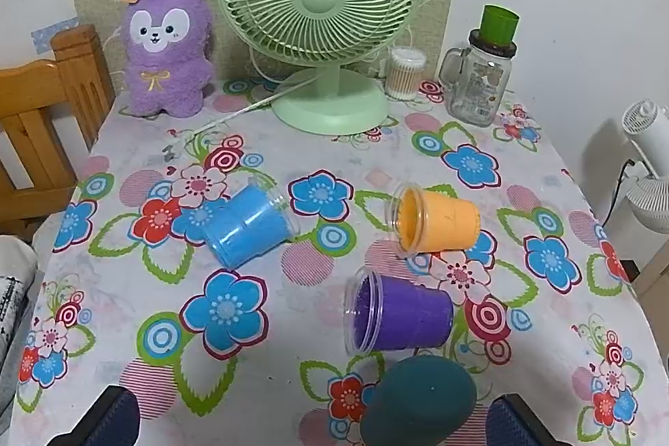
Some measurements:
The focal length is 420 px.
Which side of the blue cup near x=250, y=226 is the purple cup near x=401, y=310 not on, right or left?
left
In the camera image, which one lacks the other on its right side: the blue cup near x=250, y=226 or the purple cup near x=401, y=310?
the purple cup
